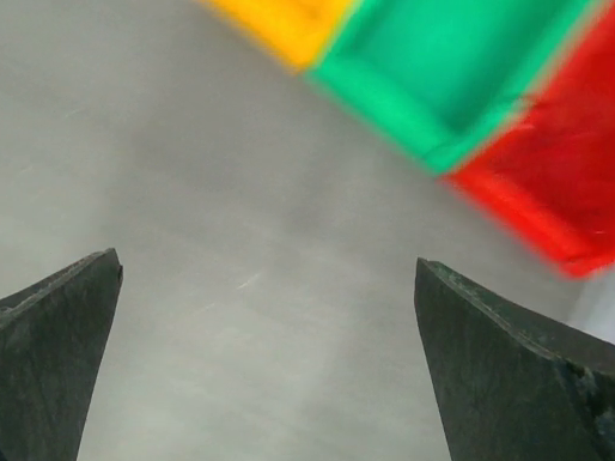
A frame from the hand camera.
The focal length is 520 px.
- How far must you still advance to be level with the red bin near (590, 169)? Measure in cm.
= 19
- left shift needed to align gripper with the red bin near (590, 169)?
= nope
